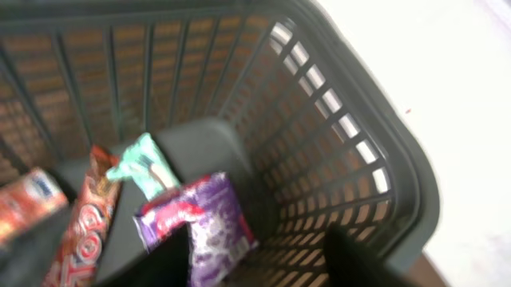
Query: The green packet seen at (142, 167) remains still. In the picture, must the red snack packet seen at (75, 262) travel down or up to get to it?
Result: Up
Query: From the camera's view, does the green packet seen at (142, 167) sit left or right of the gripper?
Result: Left
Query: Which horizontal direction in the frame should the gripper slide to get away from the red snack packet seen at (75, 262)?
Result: Right
